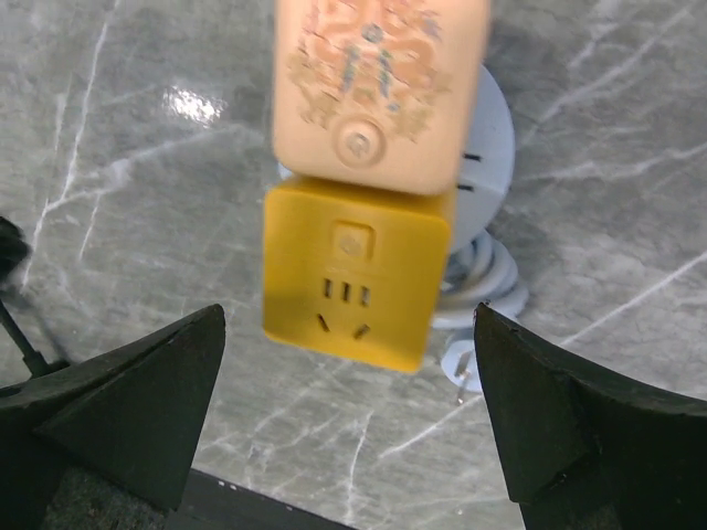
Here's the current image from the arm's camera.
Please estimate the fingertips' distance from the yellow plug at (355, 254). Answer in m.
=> 0.025
